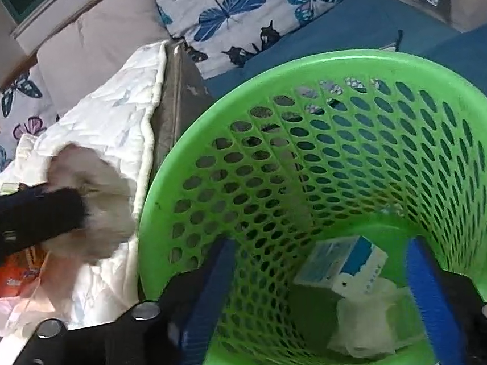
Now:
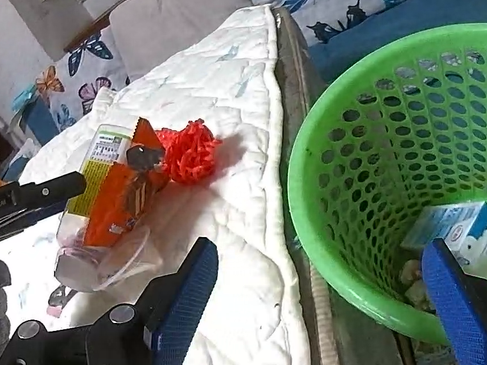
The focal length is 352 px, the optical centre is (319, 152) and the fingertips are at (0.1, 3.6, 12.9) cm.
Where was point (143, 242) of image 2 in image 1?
[32, 294]
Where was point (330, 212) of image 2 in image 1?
[184, 260]
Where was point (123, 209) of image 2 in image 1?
[16, 265]
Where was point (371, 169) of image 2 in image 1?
[241, 208]
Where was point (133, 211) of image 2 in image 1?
[26, 265]
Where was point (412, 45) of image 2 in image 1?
[263, 83]
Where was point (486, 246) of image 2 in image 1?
[367, 280]
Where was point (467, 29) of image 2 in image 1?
[319, 59]
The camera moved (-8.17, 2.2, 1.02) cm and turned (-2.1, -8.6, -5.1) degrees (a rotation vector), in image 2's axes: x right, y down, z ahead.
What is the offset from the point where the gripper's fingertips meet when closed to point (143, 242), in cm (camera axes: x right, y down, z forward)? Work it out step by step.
Match in image 1: (32, 294)
Lens distortion: too large to triangulate
Estimated depth ≈ 24.1 cm
Right of the camera ≈ -13.7 cm
Down from the camera ≈ 7.0 cm
Offset = (right, down, depth) - fingertips = (-13.7, 7.0, 24.1) - (0.1, 3.6, 12.9) = (-13.8, 3.4, 11.2) cm
Would closing now pinch that exact spot? no
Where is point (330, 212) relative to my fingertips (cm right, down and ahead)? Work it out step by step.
Match in image 1: (184, 260)
Lens distortion: too large to triangulate
Estimated depth ≈ 26.0 cm
Right of the camera = (x - centre x) · depth / focal length = (330 - 319) · 26.0 / 352 = 0.8 cm
Down from the camera = (y - centre y) · depth / focal length = (212 - 152) · 26.0 / 352 = 4.4 cm
Offset = (right, down, depth) - fingertips = (0.8, 4.4, 26.0) - (0.1, 3.6, 12.9) = (0.7, 0.8, 13.1) cm
Would closing now pinch that exact spot? no
